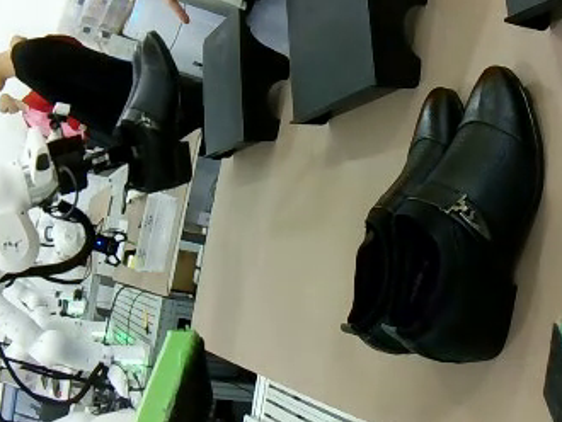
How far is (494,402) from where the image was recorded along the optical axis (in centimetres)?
49.8

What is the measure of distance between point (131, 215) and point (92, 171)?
1.757 meters

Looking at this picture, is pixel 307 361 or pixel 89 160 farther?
pixel 89 160

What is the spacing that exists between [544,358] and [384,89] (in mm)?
379

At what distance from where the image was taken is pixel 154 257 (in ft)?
7.691

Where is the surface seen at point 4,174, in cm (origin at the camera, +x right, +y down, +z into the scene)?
(-44.9, -5.3, 93.5)

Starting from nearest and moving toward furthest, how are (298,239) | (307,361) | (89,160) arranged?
(307,361)
(298,239)
(89,160)

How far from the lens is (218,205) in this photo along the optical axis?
4.217ft

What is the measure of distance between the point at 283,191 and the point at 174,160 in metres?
0.190

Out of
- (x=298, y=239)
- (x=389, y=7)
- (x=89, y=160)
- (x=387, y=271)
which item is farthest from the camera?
(x=89, y=160)

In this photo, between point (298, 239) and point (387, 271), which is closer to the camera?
point (387, 271)

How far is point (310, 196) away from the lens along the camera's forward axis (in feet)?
2.955

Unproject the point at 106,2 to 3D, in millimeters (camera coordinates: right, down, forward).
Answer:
(-1439, -1647, 4672)

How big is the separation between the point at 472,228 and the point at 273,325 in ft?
1.643

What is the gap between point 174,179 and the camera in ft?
3.344

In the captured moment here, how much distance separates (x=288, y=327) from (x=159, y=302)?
1.445 metres

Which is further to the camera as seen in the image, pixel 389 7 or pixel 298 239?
pixel 298 239

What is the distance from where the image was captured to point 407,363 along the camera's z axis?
2.033 feet

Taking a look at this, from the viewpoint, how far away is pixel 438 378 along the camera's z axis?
0.570m

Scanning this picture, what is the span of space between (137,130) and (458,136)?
2.018 feet

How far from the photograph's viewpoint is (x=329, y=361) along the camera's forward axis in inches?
29.76

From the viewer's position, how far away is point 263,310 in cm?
96.9

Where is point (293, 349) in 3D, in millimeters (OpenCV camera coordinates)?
(15, 193, 847)
